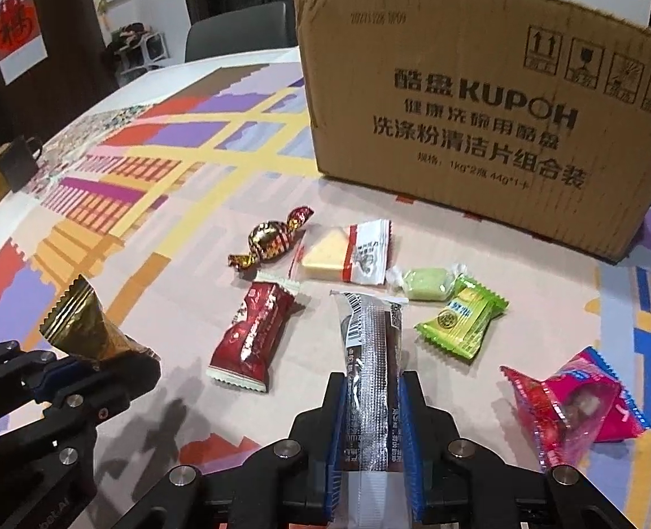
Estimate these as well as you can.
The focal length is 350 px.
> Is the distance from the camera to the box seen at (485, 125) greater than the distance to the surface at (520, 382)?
yes
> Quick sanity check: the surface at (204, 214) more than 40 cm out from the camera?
no
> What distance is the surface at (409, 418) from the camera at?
Estimated at 8.4 cm.
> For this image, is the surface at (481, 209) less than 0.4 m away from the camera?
yes
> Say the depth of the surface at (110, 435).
15.5 cm, roughly.
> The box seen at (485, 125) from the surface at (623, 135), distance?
~7.7 cm
